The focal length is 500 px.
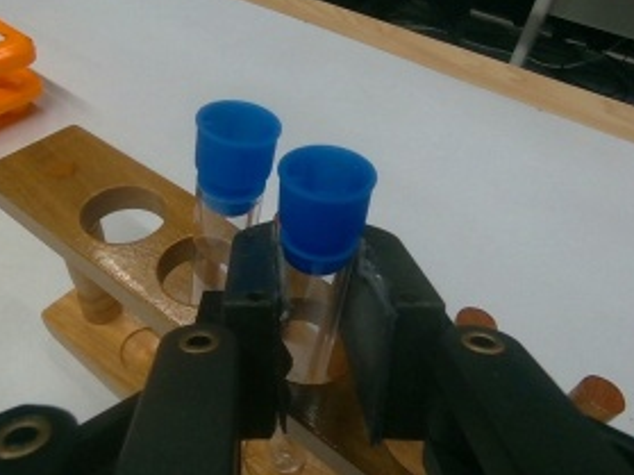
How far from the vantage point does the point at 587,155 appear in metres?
0.328

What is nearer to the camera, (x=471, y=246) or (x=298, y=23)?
(x=471, y=246)

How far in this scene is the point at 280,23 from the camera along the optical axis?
41.9 centimetres

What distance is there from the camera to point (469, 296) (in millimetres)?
234

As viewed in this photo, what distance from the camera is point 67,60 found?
34.3 cm

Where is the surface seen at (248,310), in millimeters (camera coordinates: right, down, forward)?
(-10, 10, 70)

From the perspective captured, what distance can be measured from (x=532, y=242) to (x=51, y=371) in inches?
9.19

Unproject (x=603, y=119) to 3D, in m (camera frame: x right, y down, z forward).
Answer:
(0.217, -0.090, 0.401)

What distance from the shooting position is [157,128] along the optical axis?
297mm

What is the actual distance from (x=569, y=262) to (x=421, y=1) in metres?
2.122

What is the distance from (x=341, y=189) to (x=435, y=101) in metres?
0.304

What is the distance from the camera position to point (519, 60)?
159.8 centimetres

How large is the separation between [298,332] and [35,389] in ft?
0.472

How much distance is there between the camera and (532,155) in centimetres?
32.1

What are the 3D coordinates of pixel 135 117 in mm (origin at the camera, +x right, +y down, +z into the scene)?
(-116, -77, 303)

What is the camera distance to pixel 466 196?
0.936ft

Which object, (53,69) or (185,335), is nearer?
(185,335)

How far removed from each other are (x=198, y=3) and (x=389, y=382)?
1.457ft

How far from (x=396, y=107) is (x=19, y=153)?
10.11 inches

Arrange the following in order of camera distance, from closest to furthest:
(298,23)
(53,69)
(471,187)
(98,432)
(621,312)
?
(98,432)
(621,312)
(471,187)
(53,69)
(298,23)

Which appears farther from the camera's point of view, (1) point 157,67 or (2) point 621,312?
(1) point 157,67

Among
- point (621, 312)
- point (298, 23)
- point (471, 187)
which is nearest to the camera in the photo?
point (621, 312)

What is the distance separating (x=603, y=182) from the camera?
309mm
